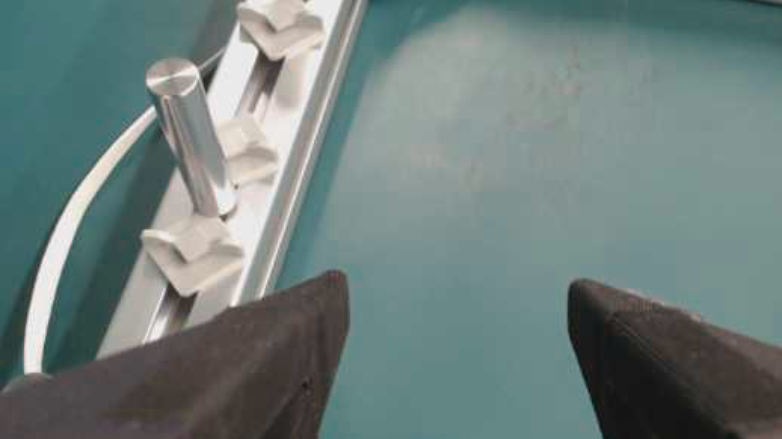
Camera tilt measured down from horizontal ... 58°
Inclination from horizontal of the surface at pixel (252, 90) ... 22°
